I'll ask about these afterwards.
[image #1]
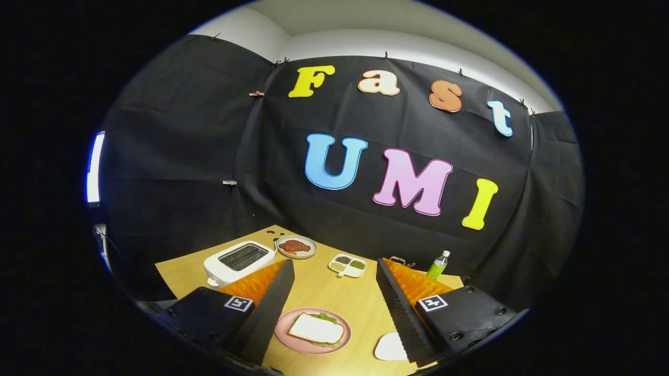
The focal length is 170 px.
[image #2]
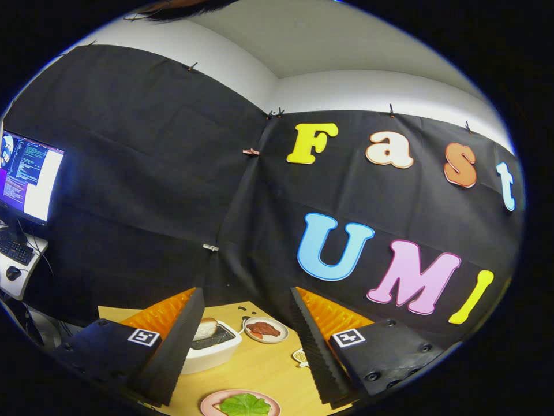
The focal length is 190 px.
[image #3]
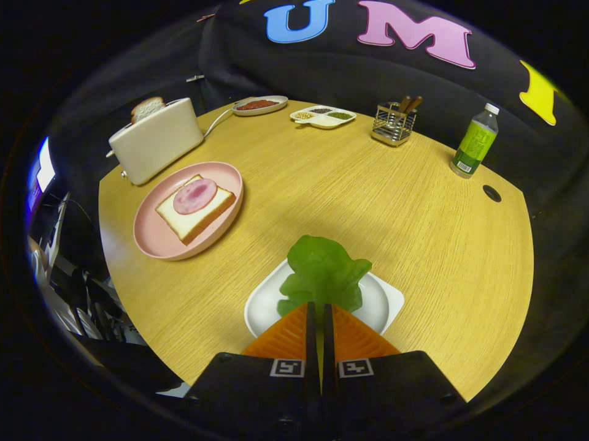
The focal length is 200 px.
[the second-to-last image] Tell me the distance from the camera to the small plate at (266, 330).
0.610 meters
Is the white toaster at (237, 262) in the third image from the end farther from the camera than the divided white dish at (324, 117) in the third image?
no
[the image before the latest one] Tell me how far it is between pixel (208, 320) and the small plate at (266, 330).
0.321 meters
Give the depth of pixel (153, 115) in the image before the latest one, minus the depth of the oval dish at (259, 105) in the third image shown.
0.092 meters
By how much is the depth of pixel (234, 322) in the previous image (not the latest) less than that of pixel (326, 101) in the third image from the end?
0.192 meters
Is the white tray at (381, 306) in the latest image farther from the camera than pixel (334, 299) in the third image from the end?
no
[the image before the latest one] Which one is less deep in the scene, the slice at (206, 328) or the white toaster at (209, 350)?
the white toaster
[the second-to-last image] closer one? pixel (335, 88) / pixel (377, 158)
pixel (377, 158)
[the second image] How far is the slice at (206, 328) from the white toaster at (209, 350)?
0.097 meters
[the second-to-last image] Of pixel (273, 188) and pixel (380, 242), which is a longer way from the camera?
pixel (273, 188)
